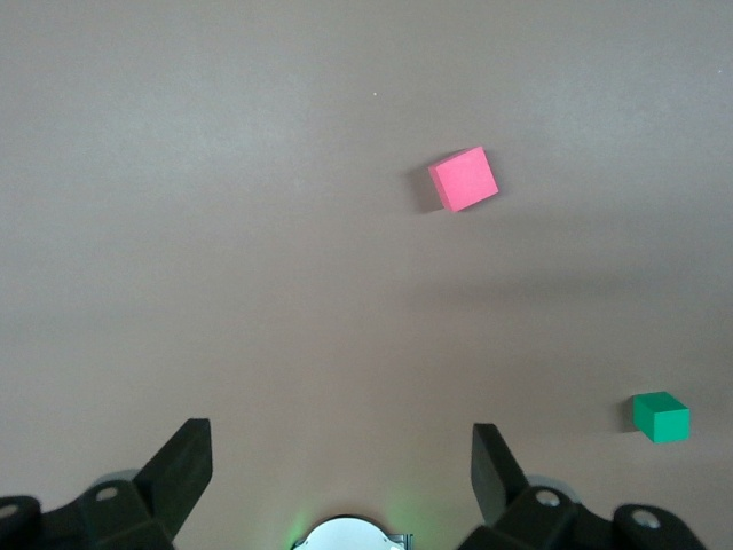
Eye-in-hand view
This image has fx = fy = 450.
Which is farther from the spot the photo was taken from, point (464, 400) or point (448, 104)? point (464, 400)
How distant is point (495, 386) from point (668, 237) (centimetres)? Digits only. 31.6
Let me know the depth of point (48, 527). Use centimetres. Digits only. 9.9
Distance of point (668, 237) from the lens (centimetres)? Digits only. 60.6
